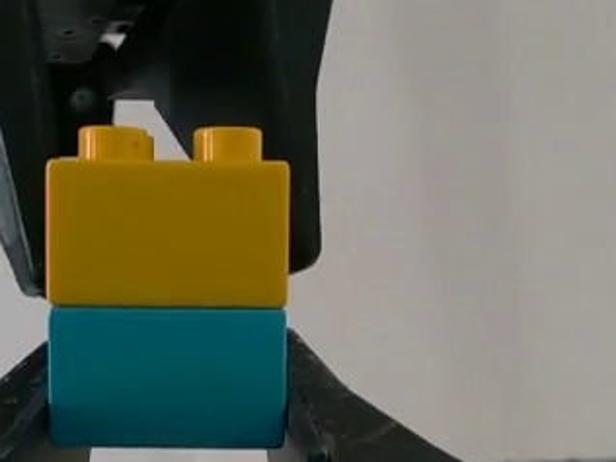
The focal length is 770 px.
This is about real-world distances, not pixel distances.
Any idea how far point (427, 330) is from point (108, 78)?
Roughly 475 mm

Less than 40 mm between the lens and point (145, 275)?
No

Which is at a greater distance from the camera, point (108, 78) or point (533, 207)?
Point (533, 207)

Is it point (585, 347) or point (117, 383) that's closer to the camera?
Point (117, 383)

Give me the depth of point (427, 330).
Roughly 644 mm

